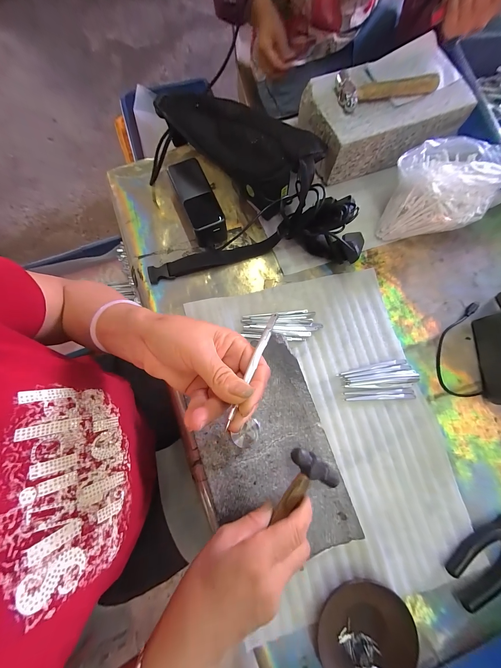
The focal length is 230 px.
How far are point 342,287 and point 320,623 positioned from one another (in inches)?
17.69

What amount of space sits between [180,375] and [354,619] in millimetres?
378

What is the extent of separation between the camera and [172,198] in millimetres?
406

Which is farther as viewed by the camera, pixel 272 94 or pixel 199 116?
pixel 272 94

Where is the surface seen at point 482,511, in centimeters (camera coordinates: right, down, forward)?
(31.5, 24.0, 31.1)

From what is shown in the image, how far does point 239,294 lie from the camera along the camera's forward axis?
377 mm

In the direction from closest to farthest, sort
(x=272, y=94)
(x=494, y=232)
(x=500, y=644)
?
(x=500, y=644) < (x=494, y=232) < (x=272, y=94)

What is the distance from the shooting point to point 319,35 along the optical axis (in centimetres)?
52.4

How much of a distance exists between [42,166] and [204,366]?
1.682m

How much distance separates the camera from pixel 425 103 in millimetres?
362

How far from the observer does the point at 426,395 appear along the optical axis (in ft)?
1.127

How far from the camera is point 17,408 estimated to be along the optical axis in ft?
0.572

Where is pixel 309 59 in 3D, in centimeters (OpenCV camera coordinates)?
(13.9, -64.0, 53.5)

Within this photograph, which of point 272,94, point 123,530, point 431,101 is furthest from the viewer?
point 272,94

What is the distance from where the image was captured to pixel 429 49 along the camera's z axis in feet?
1.246

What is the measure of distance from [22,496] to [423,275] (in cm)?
55.8

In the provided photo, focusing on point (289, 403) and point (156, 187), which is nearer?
point (289, 403)

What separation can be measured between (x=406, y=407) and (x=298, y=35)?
835mm

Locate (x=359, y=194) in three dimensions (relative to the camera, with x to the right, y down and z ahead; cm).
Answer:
(19.9, -25.4, 41.9)

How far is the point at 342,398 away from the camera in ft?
1.115

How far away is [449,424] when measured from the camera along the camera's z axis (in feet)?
1.104

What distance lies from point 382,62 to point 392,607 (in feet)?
2.580

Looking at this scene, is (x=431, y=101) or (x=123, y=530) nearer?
(x=123, y=530)
